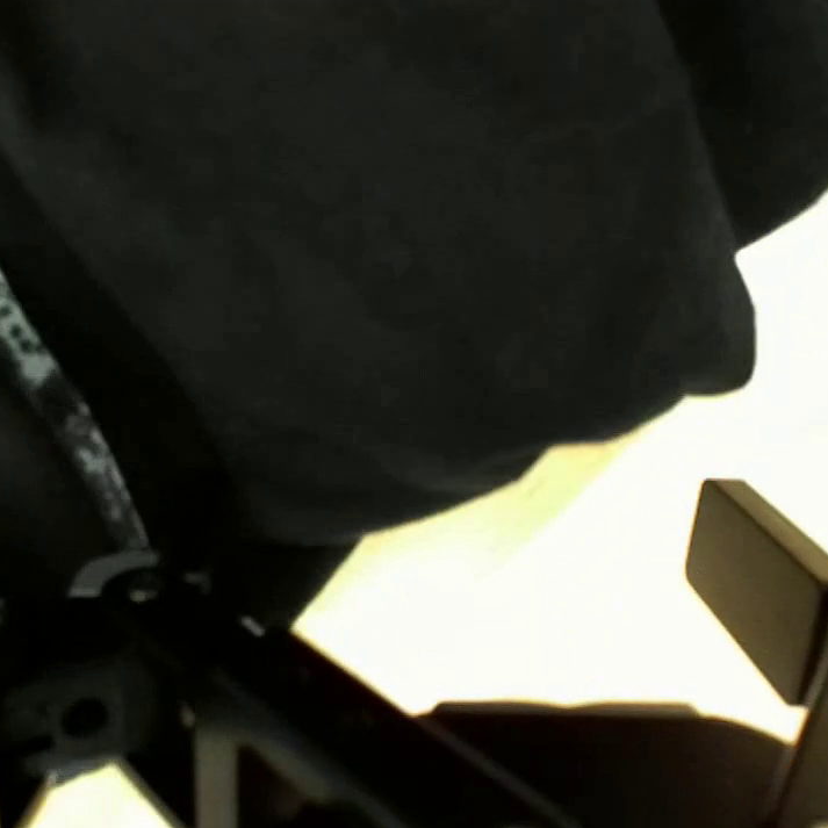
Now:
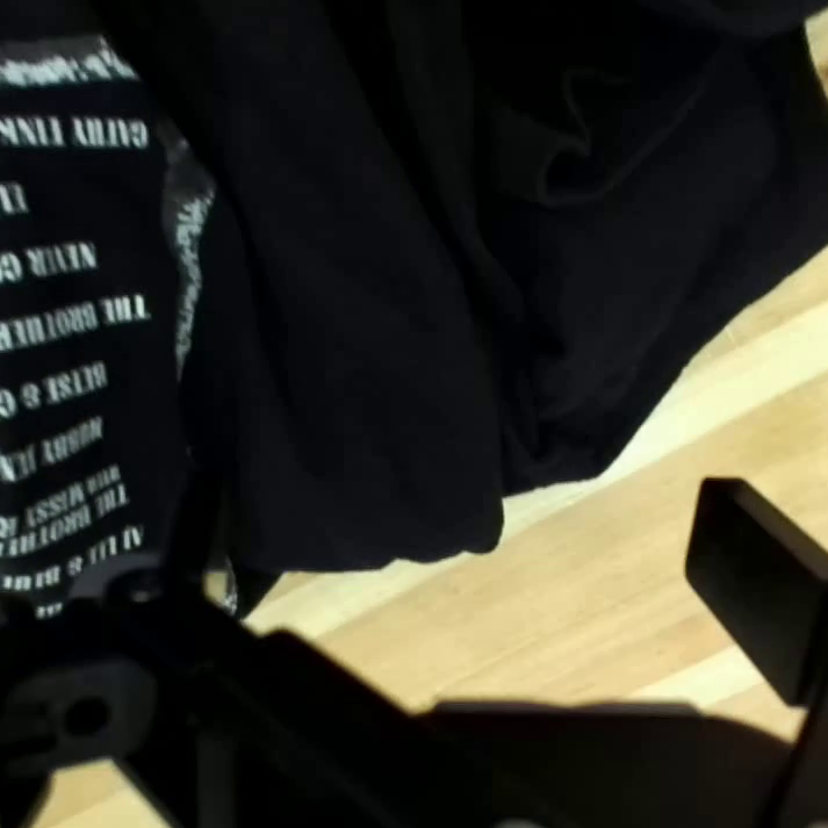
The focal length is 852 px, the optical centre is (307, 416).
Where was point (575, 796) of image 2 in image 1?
on the gripper
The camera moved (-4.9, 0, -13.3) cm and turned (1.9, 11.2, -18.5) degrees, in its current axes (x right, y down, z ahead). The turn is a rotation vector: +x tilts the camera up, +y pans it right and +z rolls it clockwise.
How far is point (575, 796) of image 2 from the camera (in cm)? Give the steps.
Same point in image 1: it moves with the camera, so can't triangulate
Depth by eye ~ 8.2 cm
